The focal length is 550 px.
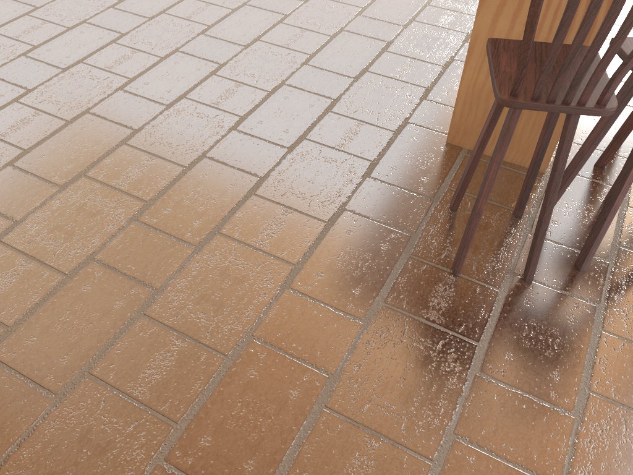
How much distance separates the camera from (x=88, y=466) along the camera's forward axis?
1780 millimetres

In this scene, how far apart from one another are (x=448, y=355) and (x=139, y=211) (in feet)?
5.06

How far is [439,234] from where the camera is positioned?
2527 millimetres

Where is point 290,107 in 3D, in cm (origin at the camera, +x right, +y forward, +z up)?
(-15, 321, 76)

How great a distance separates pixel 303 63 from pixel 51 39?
1730mm

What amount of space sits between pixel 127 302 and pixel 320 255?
2.73ft

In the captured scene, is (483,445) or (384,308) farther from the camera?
(384,308)

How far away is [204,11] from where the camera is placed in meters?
4.05

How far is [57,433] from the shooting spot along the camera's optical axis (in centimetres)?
185

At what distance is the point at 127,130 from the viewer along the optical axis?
3028 millimetres

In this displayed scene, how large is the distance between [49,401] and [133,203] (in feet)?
3.35

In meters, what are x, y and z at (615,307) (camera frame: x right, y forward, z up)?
(1.23, 2.26, -0.29)

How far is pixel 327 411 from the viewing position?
1925 millimetres

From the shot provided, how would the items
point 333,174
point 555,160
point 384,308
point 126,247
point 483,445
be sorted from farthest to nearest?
1. point 333,174
2. point 126,247
3. point 384,308
4. point 555,160
5. point 483,445

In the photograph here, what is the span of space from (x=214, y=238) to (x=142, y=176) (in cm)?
59

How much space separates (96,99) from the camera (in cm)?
323

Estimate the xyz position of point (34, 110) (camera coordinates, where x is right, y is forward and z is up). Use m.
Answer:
(-1.62, 3.14, 0.73)

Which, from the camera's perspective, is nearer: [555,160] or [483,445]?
[483,445]

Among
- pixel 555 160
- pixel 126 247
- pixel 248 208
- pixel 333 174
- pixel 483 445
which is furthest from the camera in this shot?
pixel 333 174

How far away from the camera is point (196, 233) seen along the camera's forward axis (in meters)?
2.50

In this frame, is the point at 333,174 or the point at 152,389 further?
the point at 333,174

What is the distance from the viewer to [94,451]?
1.81m

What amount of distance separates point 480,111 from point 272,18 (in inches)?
75.3
